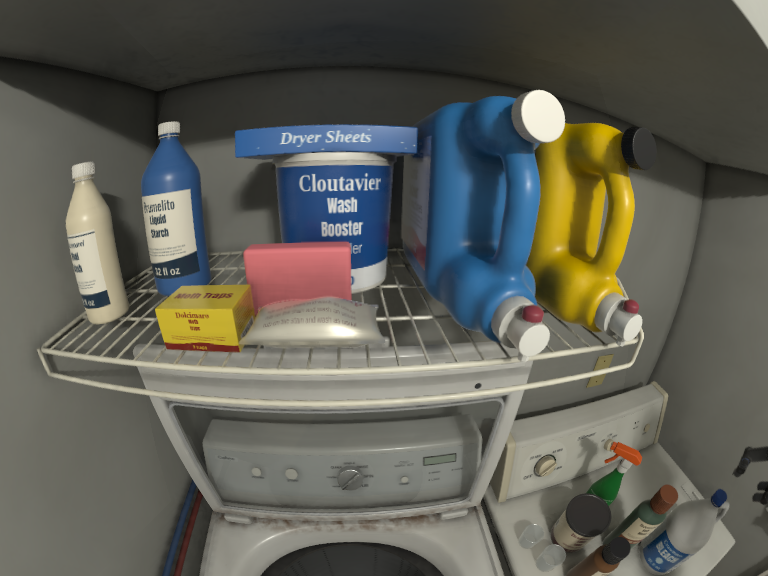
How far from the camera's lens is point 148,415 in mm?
463

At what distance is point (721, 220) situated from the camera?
59.2 centimetres

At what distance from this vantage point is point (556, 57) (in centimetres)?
33.2

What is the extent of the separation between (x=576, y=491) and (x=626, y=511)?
187 mm

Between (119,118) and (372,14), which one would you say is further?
(119,118)

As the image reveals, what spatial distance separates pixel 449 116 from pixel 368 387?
364 mm

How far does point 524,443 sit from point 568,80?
32.41 inches

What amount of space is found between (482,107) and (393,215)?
1.250ft

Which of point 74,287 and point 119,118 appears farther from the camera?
point 119,118

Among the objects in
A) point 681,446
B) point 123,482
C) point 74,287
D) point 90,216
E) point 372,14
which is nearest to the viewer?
point 90,216

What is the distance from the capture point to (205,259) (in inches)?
15.79

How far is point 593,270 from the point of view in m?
0.29

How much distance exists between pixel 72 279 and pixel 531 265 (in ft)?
2.08

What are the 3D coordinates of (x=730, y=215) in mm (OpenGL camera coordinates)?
(1127, 236, -551)

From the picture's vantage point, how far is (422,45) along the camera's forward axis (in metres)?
0.38

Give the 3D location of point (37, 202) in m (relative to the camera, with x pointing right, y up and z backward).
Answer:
(-0.444, 0.110, -0.213)

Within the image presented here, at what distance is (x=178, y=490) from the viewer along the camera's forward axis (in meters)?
0.50

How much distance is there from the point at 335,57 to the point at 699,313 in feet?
4.34

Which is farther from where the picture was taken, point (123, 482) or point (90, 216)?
point (123, 482)

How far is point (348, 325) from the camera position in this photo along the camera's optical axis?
262 mm

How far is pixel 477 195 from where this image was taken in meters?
0.30

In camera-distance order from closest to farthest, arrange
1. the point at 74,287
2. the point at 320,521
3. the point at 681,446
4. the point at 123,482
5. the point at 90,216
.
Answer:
the point at 90,216, the point at 74,287, the point at 123,482, the point at 320,521, the point at 681,446

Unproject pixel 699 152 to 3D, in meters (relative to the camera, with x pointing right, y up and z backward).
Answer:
(0.963, 0.414, -0.545)
